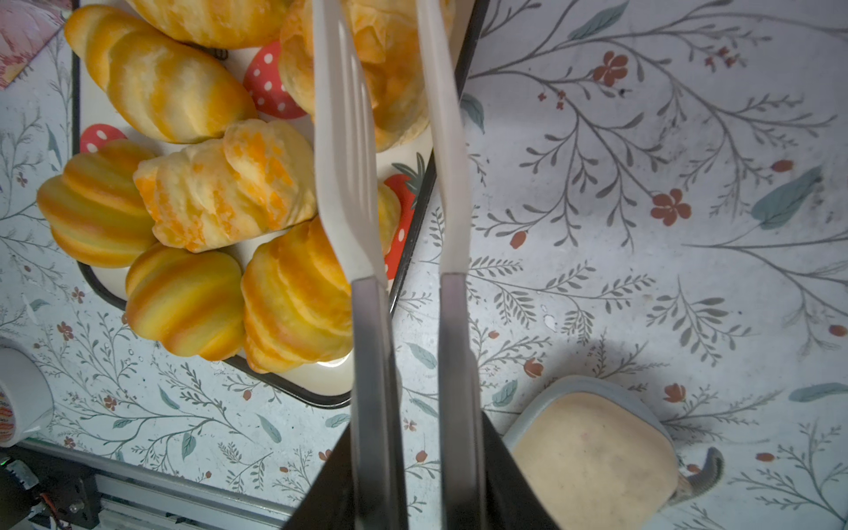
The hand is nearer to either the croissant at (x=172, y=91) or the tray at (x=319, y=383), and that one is the tray.
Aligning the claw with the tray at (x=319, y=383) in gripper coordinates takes 7.7 cm left and 8.8 cm down.
